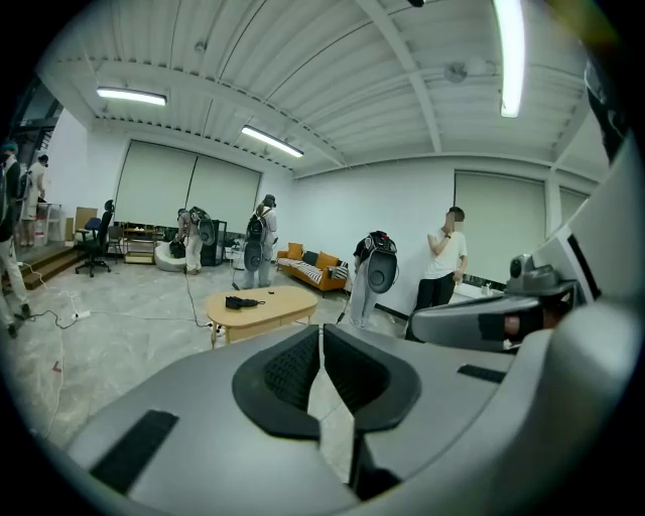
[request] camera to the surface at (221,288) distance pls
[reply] 2.12m
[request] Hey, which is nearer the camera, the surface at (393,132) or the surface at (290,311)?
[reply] the surface at (290,311)
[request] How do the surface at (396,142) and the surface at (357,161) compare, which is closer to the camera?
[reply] the surface at (396,142)
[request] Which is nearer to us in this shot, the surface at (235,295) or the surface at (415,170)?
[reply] the surface at (235,295)
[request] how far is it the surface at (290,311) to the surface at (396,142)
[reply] 2.95m
